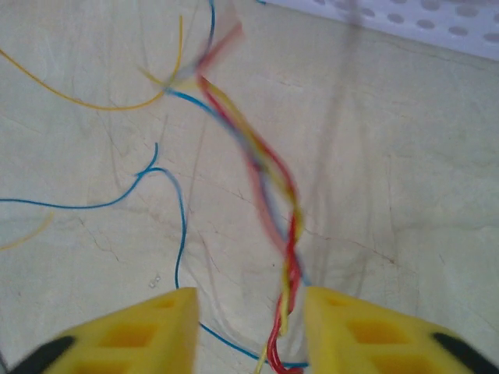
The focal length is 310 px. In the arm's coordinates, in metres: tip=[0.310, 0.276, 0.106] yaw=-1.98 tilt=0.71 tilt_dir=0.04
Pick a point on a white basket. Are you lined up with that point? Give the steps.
White basket: pixel (458, 25)
Spot straight below the gripper: (307, 272)
Error right in the picture ≈ 0.080 m
Error up in the picture ≈ 0.117 m
Picture right, in the arm's axes = (cos(yaw), sin(yaw)) = (cos(-1.98), sin(-1.98)) = (-0.398, -0.917)
Picture up, in the arm's axes = (-sin(yaw), cos(yaw)) = (0.917, -0.398)
Move = error right × picture right + error up × picture up = 0.080 × (-0.398, -0.917) + 0.117 × (0.917, -0.398) = (0.075, -0.120) m
New position = tip + move = (0.310, 0.276) + (0.075, -0.120) = (0.385, 0.156) m
Length of the move = √(0.075² + (-0.120)²) = 0.142 m
Lined up (within 0.02 m)? 0.142 ≥ 0.02, so no
